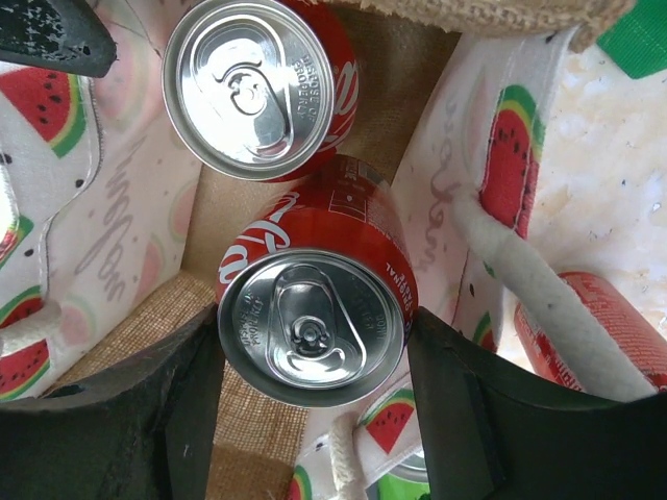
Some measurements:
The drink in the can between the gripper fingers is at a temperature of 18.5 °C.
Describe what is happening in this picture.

A black gripper has its fingers on either side of a red drink can above an open bag with a fruit pattern, where another can sits.

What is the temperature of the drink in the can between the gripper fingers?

The drink is at 18.5 °C.

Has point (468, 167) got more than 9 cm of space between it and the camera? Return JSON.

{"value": true}

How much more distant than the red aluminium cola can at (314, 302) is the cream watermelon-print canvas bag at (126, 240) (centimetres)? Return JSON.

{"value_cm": 9.1}

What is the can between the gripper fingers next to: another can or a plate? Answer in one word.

Can

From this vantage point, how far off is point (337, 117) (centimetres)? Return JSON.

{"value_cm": 13.0}

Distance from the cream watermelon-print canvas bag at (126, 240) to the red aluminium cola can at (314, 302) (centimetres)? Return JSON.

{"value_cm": 13.6}

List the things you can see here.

Red cola cans, a watermelon-print bag with rope handles, and black gripper fingers.

